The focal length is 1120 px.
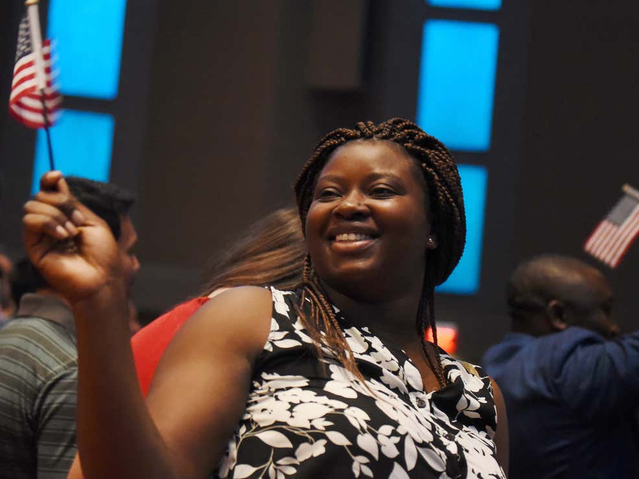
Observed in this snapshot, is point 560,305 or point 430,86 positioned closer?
point 560,305

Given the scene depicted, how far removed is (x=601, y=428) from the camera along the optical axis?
3205 mm

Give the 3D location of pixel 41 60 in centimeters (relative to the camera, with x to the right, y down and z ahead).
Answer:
(-42, -27, 167)

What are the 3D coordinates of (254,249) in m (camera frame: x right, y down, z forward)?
(-0.14, 0.02, 2.47)

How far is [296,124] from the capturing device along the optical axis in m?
7.54

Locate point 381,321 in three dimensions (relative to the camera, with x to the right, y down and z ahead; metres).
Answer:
(0.10, 0.13, 1.83)

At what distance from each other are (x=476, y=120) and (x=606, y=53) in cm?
98

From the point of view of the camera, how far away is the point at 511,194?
306 inches

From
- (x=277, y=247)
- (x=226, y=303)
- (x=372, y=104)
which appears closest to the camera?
(x=226, y=303)

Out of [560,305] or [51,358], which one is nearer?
[51,358]

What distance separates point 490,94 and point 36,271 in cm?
537

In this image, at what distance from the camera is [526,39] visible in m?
7.84

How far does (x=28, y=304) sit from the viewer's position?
2.76m

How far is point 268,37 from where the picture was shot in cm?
770

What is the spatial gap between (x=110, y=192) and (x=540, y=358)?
4.28 ft

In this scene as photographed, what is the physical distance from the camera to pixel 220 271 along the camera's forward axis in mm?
2467

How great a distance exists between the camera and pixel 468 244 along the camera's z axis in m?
7.71

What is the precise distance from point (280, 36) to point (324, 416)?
20.7 feet

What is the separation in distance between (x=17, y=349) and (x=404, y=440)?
1.31m

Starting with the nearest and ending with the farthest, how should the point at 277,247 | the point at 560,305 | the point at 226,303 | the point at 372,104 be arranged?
the point at 226,303
the point at 277,247
the point at 560,305
the point at 372,104

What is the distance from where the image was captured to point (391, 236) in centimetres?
179

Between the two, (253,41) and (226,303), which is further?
(253,41)

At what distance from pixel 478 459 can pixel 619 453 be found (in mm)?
1624
